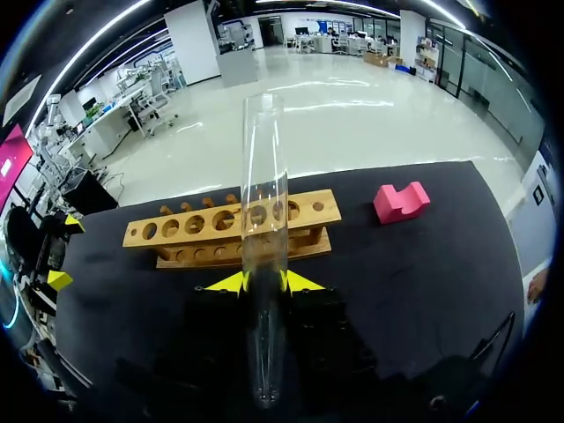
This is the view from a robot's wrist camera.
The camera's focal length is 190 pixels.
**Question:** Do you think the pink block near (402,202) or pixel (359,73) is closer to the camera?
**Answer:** the pink block near (402,202)

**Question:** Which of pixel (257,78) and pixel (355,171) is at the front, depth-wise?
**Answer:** pixel (355,171)

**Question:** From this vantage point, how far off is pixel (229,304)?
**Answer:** roughly 6.8 centimeters

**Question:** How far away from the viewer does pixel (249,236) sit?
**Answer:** roughly 9.6 centimeters

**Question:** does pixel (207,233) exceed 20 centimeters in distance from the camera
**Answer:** no

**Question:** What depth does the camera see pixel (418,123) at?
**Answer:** roughly 176.9 centimeters

